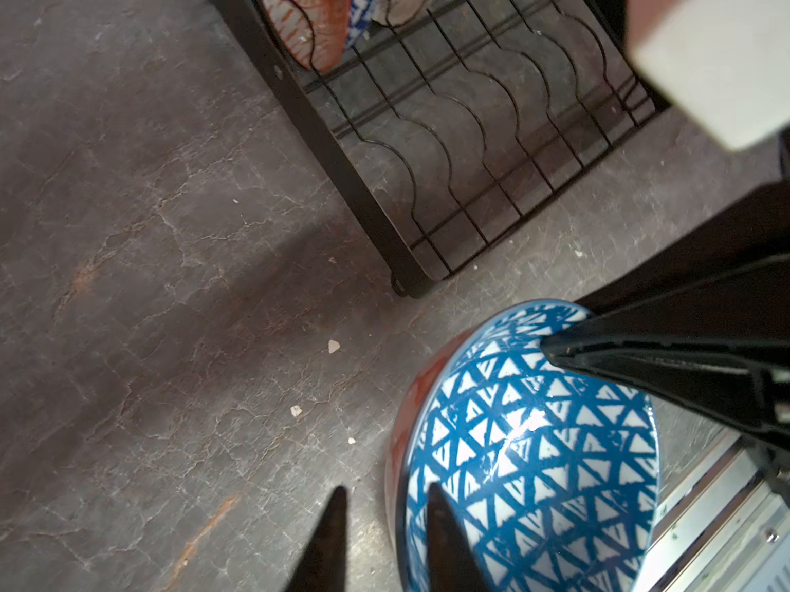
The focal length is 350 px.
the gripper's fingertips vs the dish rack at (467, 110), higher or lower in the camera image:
lower
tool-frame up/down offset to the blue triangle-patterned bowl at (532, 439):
4.0 cm down
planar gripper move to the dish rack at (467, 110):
7.3 cm to the right, then 9.5 cm up
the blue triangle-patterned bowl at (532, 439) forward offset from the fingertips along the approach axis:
5.9 cm
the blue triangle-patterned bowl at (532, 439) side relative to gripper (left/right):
right
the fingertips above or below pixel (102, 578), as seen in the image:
above
